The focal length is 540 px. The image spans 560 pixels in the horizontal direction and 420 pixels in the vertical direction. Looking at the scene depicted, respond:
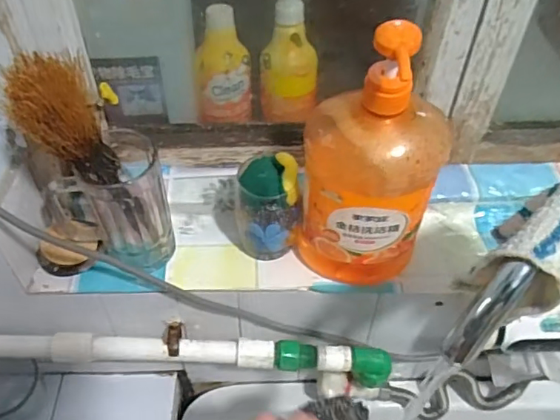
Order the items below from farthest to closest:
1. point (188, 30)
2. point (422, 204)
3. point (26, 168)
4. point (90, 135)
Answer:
point (188, 30) > point (26, 168) > point (422, 204) > point (90, 135)

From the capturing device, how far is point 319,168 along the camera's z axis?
46.3 centimetres

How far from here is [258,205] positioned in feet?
1.722

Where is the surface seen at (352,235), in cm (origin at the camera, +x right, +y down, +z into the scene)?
(6.6, 2.4, 50.5)

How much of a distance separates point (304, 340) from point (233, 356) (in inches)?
3.72

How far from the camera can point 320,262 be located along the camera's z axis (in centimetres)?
57.5

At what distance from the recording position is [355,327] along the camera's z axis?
2.069ft

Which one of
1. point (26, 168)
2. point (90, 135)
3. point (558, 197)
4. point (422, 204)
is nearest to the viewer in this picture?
point (558, 197)

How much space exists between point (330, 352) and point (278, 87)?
307mm

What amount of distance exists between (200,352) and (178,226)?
0.145 meters

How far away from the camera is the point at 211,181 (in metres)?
0.618

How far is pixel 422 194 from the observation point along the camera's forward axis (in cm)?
47.9

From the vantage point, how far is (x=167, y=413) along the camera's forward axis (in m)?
0.653

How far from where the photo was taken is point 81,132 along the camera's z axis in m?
0.428

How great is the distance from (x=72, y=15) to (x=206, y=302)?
0.315 metres

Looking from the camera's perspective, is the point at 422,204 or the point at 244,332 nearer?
the point at 422,204

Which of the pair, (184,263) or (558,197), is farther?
(184,263)

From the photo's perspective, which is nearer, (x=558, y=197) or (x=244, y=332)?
(x=558, y=197)

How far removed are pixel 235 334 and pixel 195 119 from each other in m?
0.261

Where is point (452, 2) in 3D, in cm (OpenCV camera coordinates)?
(15.5, -18.8, 51.7)

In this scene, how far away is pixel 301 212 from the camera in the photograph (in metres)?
0.542

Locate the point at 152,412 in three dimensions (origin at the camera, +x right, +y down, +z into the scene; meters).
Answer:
(-0.160, 0.254, 0.652)

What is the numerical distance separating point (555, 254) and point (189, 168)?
1.394 feet
